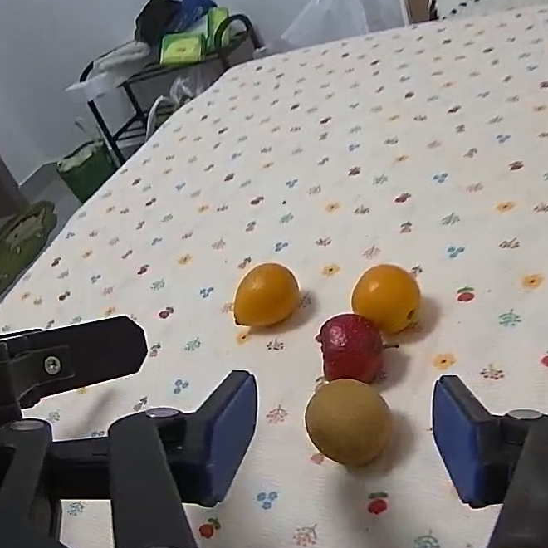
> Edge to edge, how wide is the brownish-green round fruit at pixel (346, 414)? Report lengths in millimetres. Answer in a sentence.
The breadth of the brownish-green round fruit at pixel (346, 414) is about 27mm.
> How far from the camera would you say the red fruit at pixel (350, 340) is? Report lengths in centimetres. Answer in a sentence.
Looking through the camera, the red fruit at pixel (350, 340) is about 20.4cm away.
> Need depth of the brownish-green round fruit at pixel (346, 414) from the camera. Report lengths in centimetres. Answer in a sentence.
The distance between the lens and the brownish-green round fruit at pixel (346, 414) is 17.8cm.
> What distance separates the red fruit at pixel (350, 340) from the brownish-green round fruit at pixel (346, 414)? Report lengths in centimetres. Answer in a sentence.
The brownish-green round fruit at pixel (346, 414) lies at a distance from the red fruit at pixel (350, 340) of about 3.2cm.
